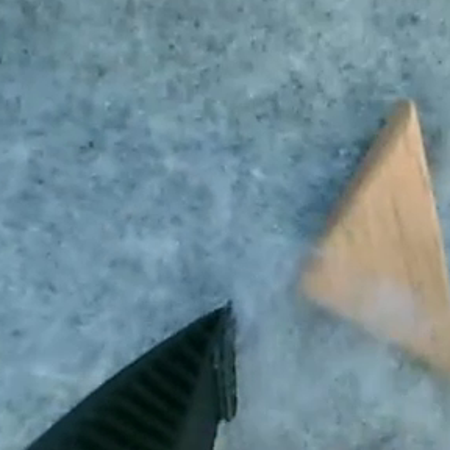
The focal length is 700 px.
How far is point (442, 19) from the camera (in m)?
0.110
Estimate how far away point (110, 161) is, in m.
0.112
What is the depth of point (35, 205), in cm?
11.3
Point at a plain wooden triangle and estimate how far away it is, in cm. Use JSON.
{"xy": [386, 253], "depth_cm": 11.2}
